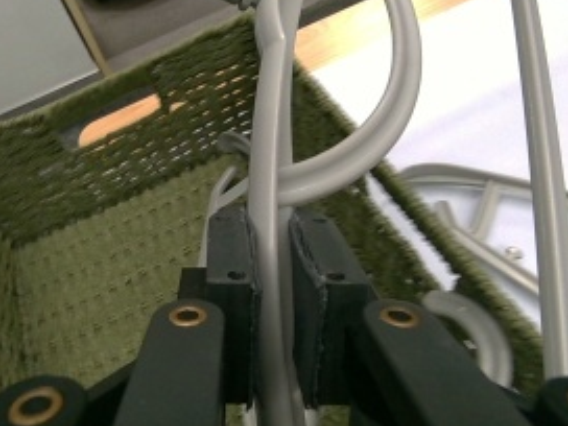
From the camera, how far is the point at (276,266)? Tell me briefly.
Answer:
Approximately 93mm.
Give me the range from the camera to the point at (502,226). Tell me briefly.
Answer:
Roughly 345mm from the viewpoint.
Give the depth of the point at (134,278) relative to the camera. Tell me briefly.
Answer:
Depth: 336mm.
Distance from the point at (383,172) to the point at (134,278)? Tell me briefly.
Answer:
Around 204mm.
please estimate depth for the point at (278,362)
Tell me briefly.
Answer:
Close to 89mm.
